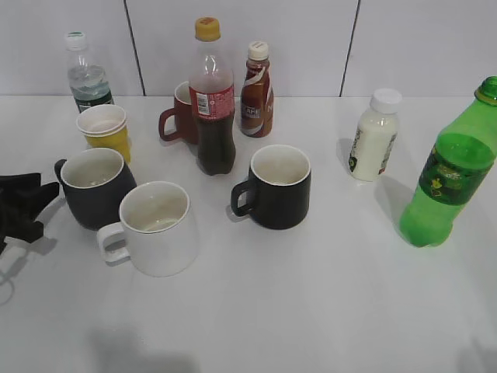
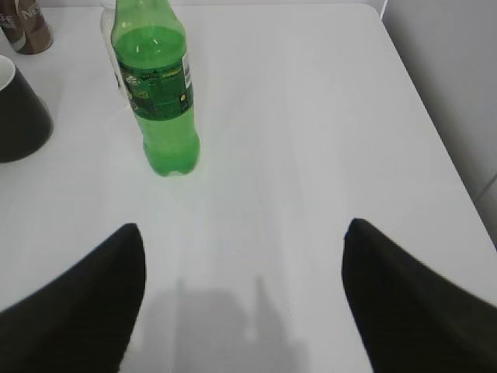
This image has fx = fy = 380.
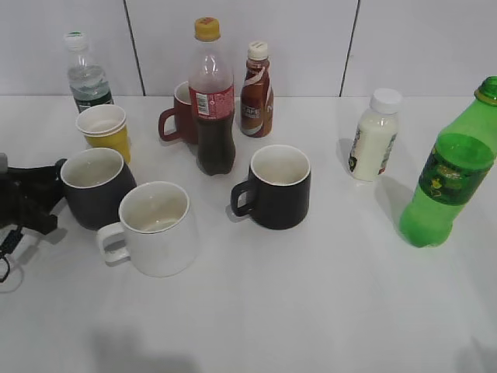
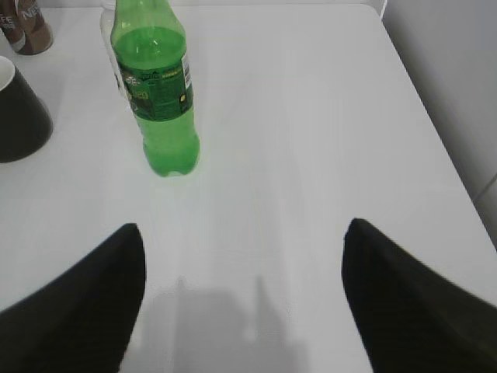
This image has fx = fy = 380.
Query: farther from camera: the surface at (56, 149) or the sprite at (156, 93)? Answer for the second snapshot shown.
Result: The surface at (56, 149).
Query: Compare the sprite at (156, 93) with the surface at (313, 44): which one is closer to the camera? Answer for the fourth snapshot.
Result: The sprite at (156, 93).
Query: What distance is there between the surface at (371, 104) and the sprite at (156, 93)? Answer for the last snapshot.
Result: 0.293 m.
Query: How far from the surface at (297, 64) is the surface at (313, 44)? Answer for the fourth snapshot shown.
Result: 0.055 m.
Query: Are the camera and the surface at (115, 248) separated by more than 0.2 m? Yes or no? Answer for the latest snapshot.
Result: No.
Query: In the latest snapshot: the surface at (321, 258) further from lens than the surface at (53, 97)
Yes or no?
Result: No.
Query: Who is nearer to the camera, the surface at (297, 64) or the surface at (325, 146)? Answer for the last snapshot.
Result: The surface at (325, 146).
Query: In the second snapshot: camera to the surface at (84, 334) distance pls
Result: 0.080 m.
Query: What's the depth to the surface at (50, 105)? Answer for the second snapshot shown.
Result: 0.491 m.
